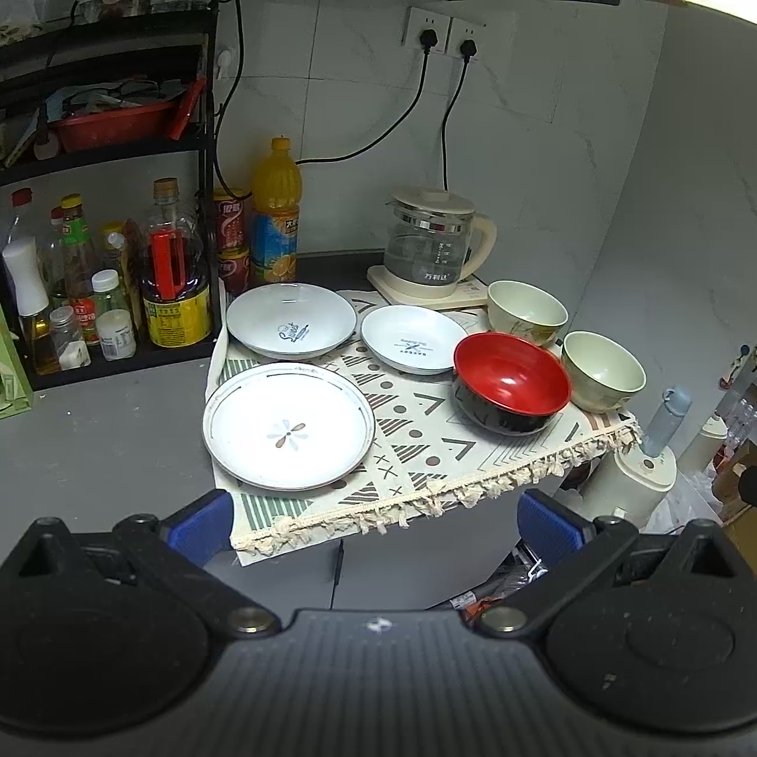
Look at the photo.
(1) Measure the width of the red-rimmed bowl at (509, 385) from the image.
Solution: 156 mm
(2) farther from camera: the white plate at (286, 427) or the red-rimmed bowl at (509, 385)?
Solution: the red-rimmed bowl
